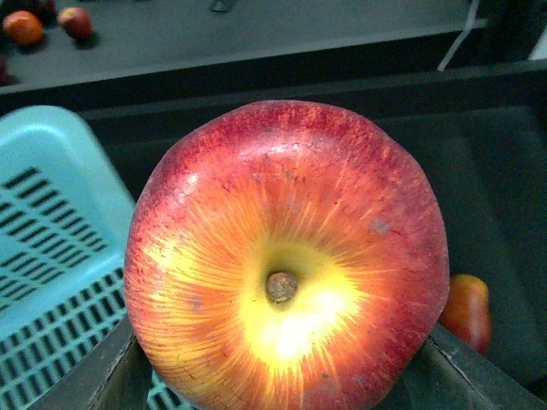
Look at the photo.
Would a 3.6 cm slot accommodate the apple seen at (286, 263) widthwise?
no
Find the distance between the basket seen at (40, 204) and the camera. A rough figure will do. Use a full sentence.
The range from the camera to the basket seen at (40, 204) is 28 cm.
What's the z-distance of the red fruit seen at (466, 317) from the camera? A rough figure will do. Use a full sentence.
The red fruit seen at (466, 317) appears at a camera distance of 43 cm.
